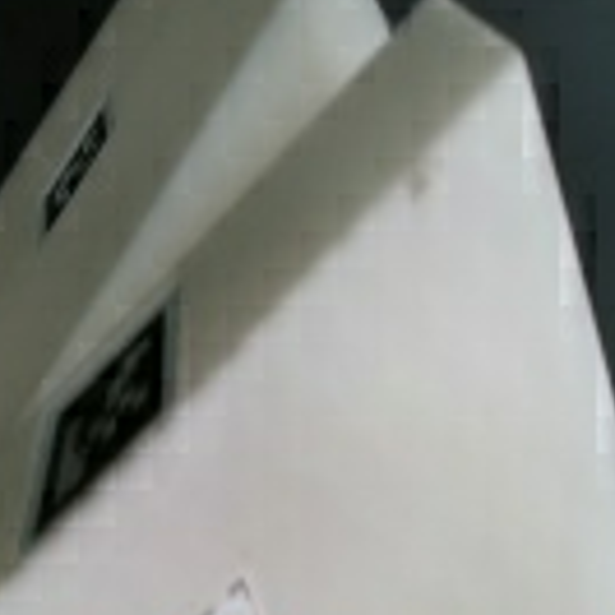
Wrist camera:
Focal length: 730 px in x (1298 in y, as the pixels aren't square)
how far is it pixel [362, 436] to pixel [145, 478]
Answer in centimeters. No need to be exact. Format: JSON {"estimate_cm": 3}
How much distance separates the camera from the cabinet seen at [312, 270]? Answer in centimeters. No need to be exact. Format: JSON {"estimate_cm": 9}
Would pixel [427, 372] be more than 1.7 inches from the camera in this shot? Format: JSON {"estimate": true}
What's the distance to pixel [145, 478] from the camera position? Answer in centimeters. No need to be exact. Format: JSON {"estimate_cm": 9}
